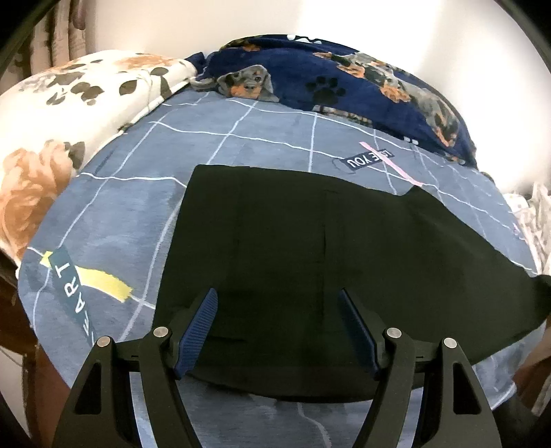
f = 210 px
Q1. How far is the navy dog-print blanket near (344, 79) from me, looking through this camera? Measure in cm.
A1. 33.6 centimetres.

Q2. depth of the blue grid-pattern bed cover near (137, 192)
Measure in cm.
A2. It's about 19.0 centimetres away.

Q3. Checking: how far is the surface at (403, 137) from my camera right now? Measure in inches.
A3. Close to 15.4 inches.

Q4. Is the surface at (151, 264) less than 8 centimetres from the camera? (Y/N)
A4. N

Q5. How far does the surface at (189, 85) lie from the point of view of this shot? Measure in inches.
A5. Roughly 15.9 inches from the viewpoint.

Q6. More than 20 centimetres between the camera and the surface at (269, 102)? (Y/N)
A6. Y

